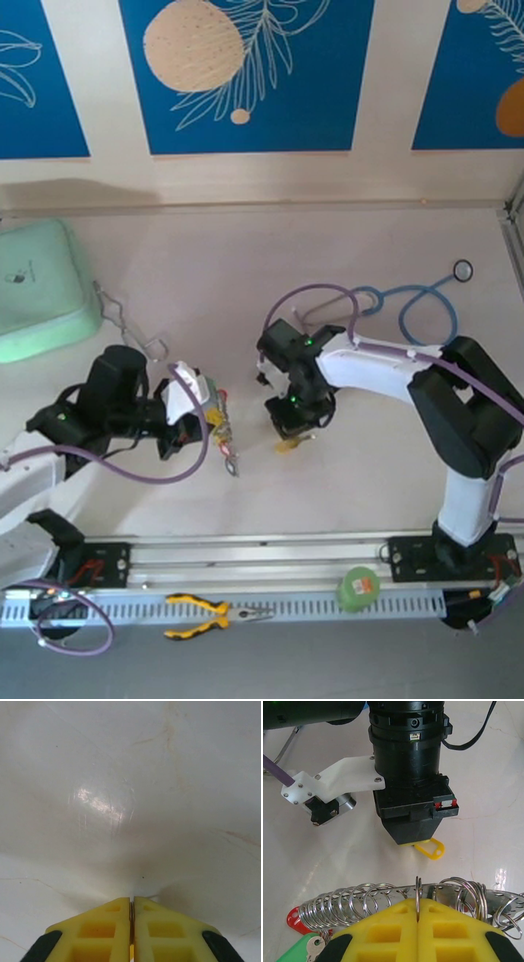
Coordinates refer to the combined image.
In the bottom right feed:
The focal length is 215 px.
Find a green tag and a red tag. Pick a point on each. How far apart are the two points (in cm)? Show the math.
Green tag: at (298, 952), depth ≈ 19.3 cm
Red tag: at (293, 919), depth ≈ 20.7 cm
Gap in the image plane ≈ 2.8 cm
Depth gap = 20.7 - 19.3 = 1.4 cm
Distance = √(gap in the image plane² + depth gap²) = √(2.8² + 1.4²) = 3.1 cm
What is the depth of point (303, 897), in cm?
22.6
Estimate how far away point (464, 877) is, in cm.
25.0
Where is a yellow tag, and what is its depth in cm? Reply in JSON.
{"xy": [431, 849], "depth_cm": 26.4}
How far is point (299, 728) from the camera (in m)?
0.37
